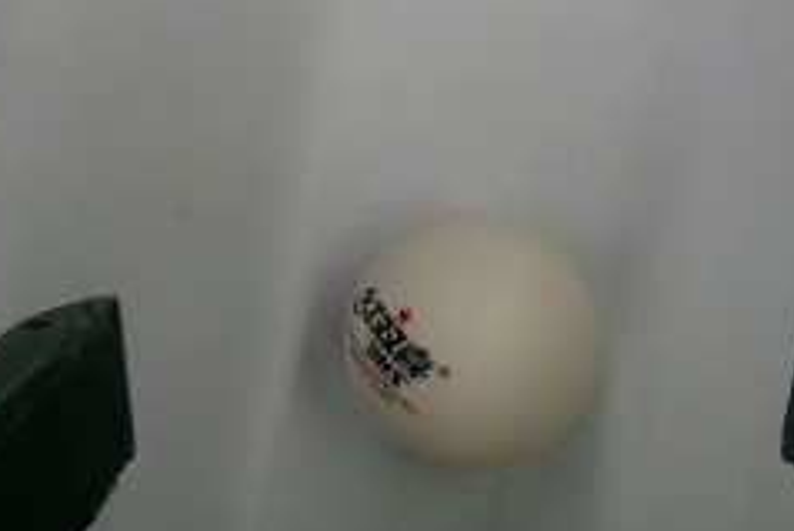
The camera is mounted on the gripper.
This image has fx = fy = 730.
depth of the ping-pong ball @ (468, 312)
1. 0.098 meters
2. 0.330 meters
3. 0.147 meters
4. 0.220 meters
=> 1
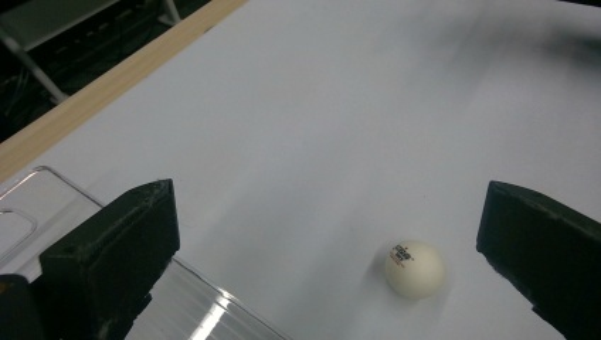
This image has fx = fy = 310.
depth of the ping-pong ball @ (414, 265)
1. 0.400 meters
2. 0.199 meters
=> 2
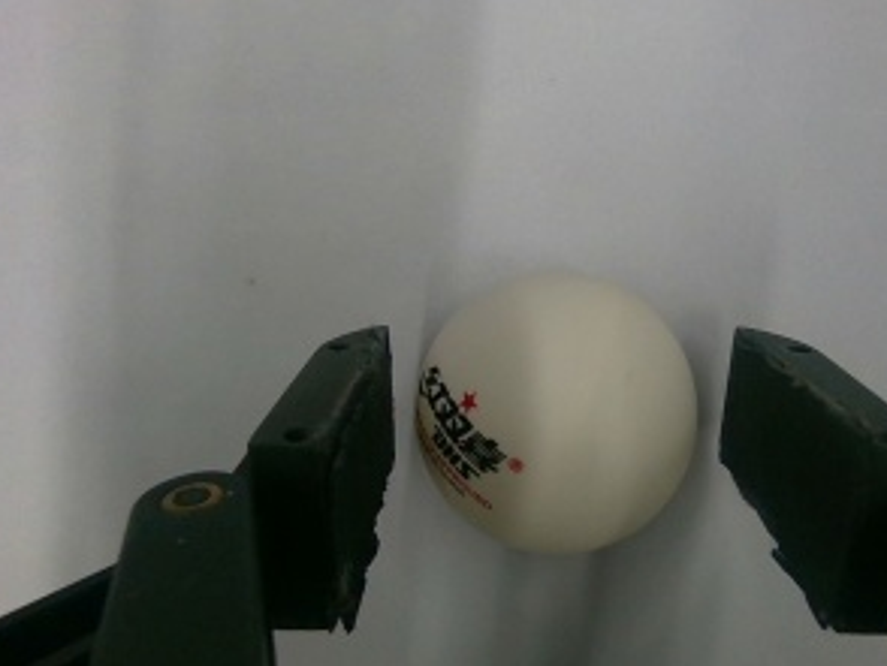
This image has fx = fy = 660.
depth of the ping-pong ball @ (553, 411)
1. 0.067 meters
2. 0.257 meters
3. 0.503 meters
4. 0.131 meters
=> 1
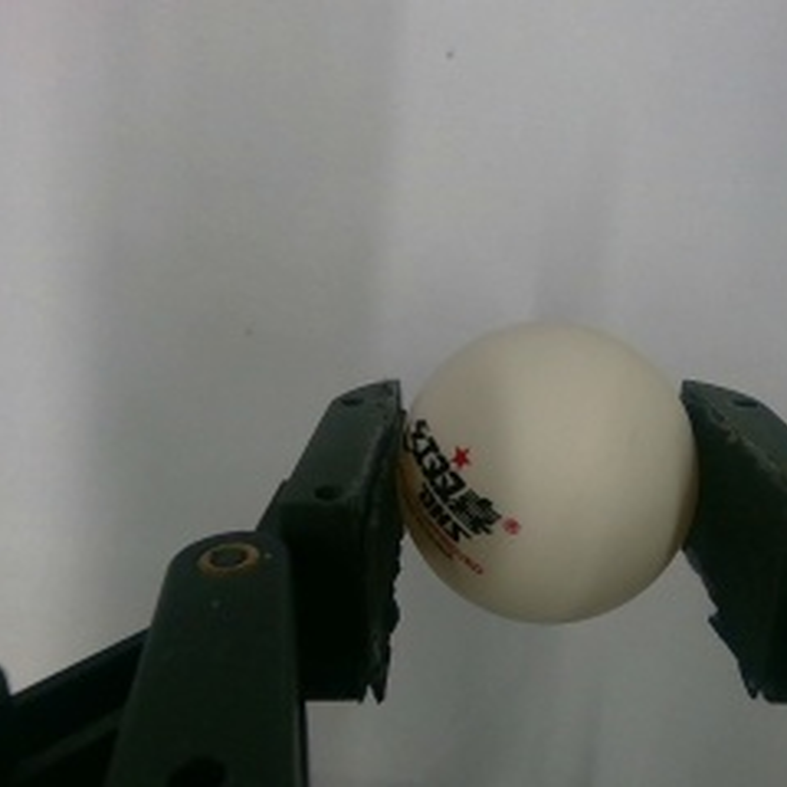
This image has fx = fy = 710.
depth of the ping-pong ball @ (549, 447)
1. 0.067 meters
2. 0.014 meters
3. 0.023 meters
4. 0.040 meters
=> 1
